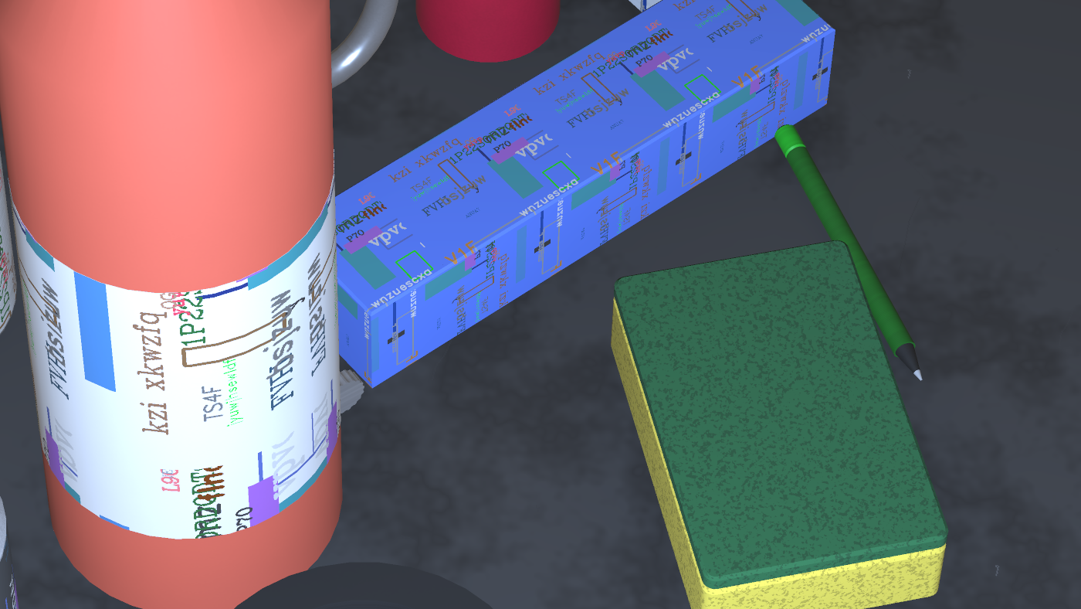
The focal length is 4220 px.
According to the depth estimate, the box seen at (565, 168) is 1.29 meters from the camera.
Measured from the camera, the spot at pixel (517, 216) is 1.28 meters away.
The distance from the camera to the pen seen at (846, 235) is 1.32 meters.
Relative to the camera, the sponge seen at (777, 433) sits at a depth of 1.24 meters.
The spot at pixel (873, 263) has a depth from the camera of 1.32 meters.
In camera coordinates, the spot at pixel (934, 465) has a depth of 1.28 meters.
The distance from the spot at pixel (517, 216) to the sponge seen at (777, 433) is 0.11 meters.
